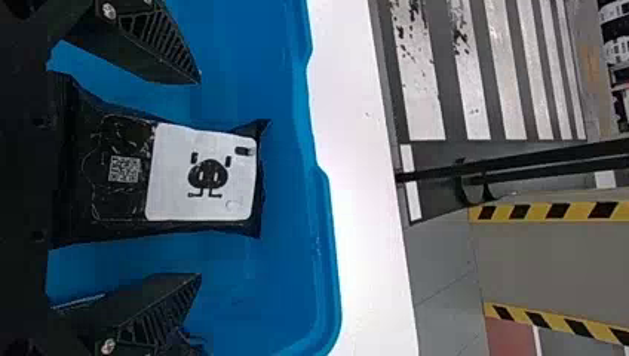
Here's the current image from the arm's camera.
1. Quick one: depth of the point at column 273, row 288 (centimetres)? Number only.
23.5
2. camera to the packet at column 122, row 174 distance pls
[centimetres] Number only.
15.8
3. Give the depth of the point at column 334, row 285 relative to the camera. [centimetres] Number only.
21.3
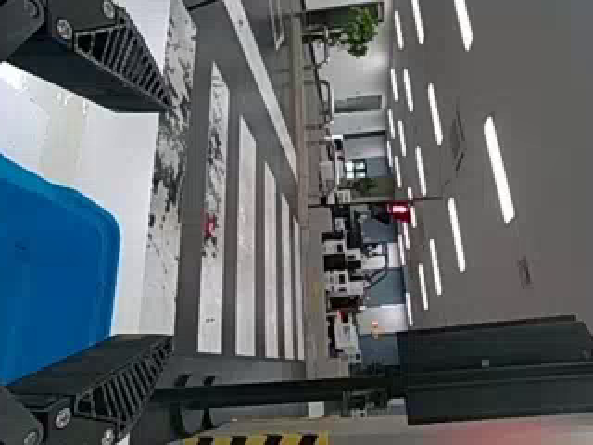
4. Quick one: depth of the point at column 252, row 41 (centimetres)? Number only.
460.3
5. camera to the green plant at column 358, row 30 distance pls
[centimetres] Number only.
729.6
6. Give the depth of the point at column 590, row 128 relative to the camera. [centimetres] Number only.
263.3
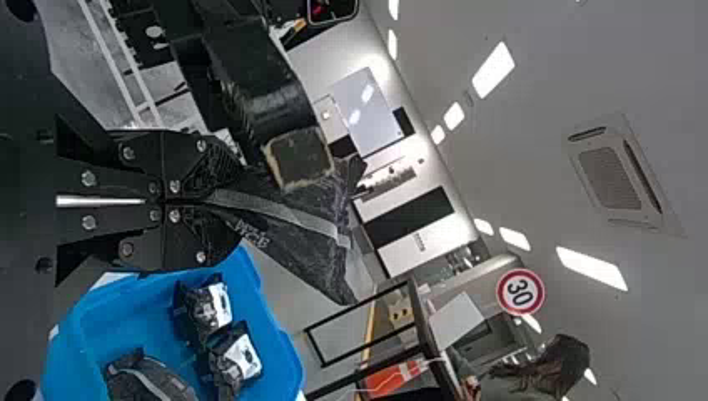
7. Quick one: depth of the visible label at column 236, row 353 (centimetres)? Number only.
48.2
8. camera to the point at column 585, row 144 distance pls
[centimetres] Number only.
293.8
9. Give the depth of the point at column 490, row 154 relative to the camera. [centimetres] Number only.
484.9
